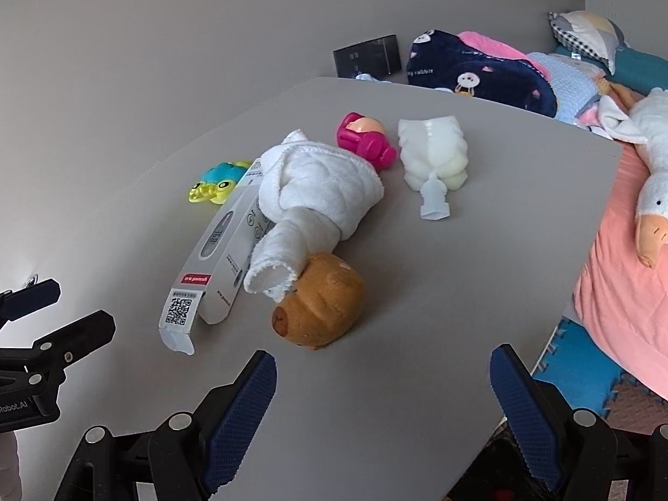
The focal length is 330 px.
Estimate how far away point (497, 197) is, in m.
0.22
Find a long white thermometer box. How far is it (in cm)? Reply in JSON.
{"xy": [217, 255], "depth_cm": 17.7}
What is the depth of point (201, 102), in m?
0.38
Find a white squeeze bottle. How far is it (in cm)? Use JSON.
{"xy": [436, 157], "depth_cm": 21.3}
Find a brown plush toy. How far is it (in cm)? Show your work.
Location: (321, 303)
Endpoints: (295, 344), (349, 266)
Apparent size = sqrt((349 - 295)^2 + (344 - 266)^2) = 95 px
Physical size: about 4.3 cm
Depth = focal length * physical size / apparent size = 330 * 4.3 / 95 = 14.9 cm
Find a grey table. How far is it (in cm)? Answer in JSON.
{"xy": [436, 293], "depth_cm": 17.3}
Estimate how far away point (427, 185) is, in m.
0.21
